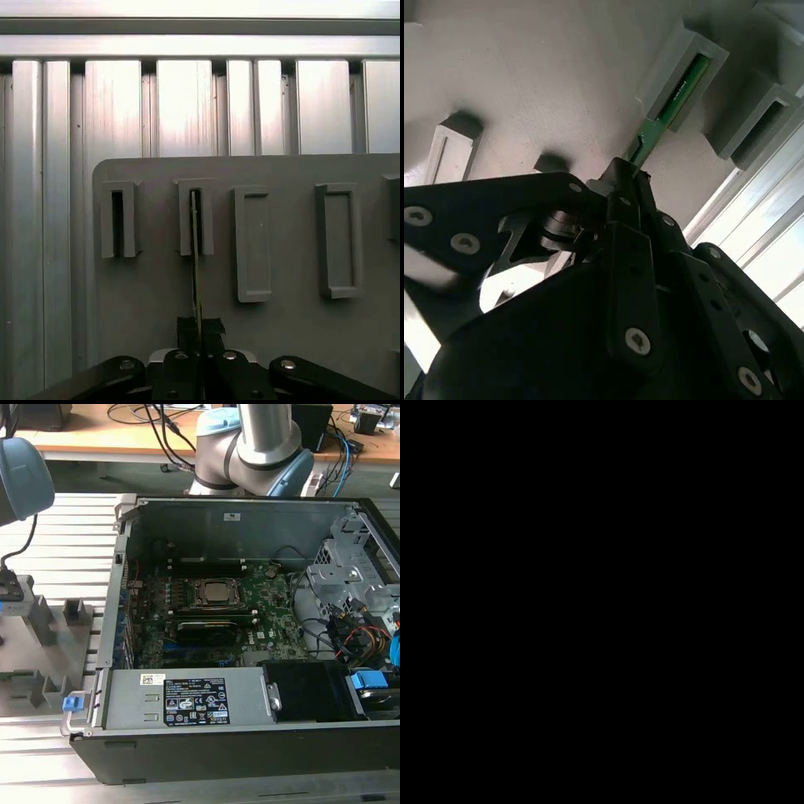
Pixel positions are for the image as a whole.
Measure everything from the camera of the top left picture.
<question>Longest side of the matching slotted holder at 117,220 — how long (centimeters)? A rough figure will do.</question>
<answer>4cm.</answer>
